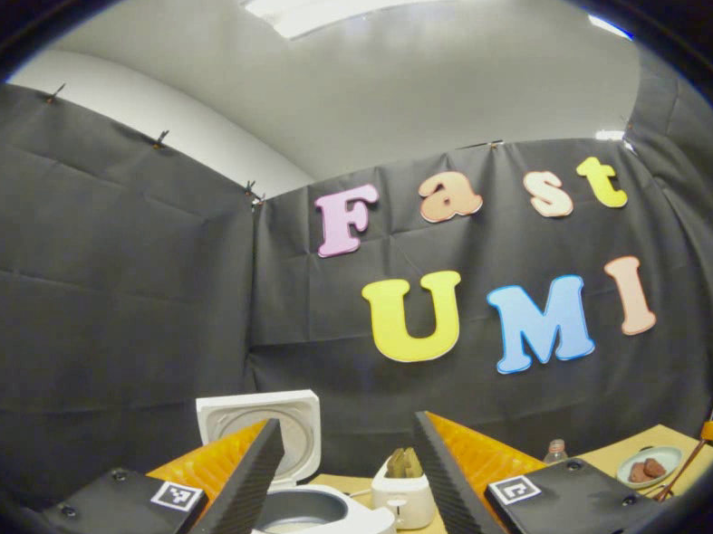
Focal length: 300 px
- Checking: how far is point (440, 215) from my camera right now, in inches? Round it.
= 42
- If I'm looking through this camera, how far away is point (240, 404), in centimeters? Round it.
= 45
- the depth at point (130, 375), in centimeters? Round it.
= 62
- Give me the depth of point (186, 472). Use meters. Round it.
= 0.07
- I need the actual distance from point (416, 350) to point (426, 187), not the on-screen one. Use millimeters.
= 735
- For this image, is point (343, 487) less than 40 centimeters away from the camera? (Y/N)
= N
